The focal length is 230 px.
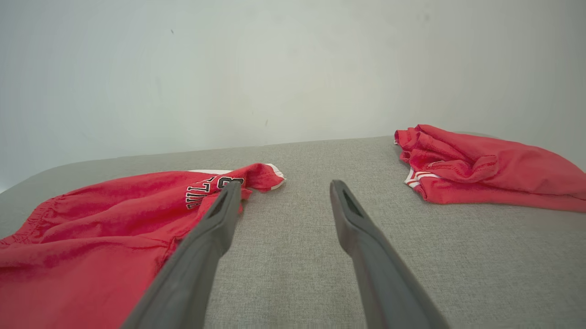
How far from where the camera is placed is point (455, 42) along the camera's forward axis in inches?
19.06

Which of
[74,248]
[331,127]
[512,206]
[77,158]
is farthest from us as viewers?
[77,158]

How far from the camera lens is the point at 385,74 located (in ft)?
1.741

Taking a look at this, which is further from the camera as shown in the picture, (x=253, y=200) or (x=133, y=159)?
(x=133, y=159)

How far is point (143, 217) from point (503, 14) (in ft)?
2.487

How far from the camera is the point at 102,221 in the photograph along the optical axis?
0.753ft

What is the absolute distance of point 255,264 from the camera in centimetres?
21.0

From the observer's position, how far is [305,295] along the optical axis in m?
0.184

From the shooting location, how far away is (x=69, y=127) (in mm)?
665

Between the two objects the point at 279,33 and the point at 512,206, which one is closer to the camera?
the point at 512,206

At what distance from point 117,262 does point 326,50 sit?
54.8 centimetres

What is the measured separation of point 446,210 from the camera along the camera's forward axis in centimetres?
24.3

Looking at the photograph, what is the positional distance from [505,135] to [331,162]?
0.552m

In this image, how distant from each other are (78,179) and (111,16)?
0.408 m

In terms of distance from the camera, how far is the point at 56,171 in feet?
1.554

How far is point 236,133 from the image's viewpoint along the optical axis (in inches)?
25.05

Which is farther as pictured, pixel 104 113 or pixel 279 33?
pixel 104 113

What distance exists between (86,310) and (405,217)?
0.960 ft

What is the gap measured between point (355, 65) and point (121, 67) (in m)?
0.597

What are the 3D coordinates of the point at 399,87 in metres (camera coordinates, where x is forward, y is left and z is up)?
(0.541, -0.259, 0.231)

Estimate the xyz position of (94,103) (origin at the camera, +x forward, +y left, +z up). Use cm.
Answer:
(62.2, 56.9, 22.5)

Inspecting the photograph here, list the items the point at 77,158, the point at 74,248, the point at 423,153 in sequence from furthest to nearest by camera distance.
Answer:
the point at 77,158
the point at 423,153
the point at 74,248

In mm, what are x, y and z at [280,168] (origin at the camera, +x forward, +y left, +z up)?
(355, 20, 22)
